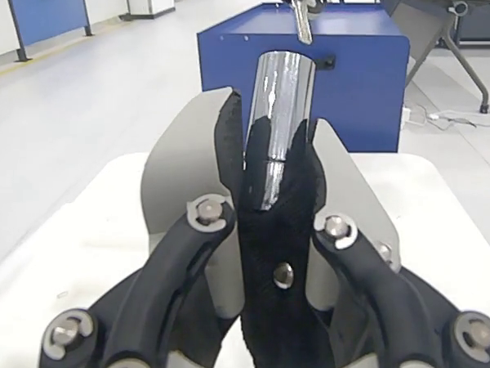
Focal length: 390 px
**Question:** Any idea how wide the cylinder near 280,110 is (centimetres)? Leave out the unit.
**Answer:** 1.9

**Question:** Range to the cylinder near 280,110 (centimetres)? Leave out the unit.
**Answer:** 12.3

